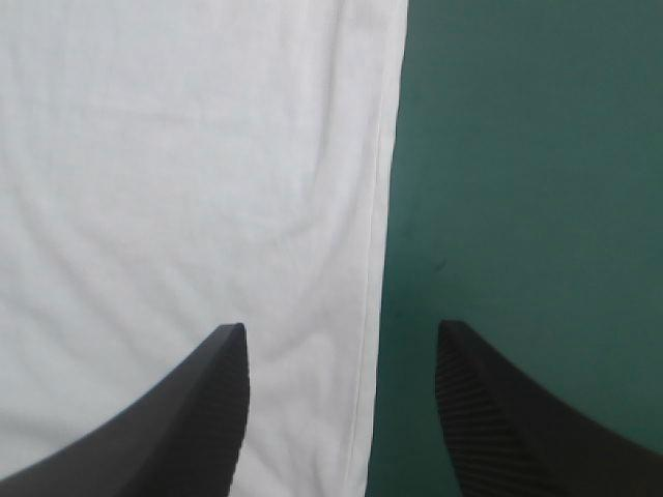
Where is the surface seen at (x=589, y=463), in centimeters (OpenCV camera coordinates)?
(3.3, 3.0, 6.5)

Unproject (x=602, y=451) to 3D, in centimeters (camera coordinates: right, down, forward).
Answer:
(3.6, 3.0, 6.8)

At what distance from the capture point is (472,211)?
10.08 inches

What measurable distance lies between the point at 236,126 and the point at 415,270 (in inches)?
4.55

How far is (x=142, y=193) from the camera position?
0.26 m

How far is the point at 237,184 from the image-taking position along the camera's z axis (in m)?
0.26

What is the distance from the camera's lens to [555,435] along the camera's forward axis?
7.3cm

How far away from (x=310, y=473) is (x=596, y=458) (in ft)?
0.69

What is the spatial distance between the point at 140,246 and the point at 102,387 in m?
0.07

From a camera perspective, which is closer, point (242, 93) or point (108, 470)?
point (108, 470)

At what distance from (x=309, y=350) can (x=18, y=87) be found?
202 millimetres

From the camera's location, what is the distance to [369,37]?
259 mm

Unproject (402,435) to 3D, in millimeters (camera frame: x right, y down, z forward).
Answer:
(35, 104, 252)

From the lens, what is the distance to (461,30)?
261mm

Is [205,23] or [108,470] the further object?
[205,23]

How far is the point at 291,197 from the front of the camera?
257 millimetres

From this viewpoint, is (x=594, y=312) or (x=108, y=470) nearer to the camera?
(x=108, y=470)

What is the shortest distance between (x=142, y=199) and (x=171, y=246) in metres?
0.03

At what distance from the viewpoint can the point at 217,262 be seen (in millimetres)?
262

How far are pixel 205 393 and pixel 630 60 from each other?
25.9 centimetres

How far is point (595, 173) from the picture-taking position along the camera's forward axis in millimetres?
252
